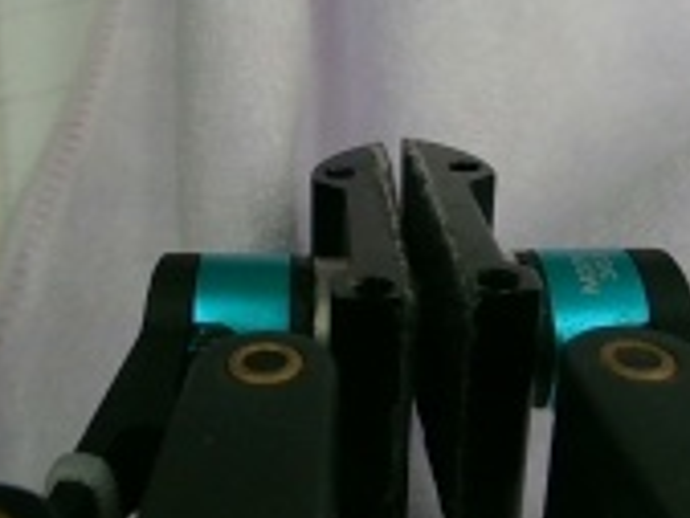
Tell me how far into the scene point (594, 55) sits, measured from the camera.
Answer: ~158 millimeters.
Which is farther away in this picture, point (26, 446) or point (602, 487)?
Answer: Point (26, 446).
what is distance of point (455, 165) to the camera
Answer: ~102 millimeters.
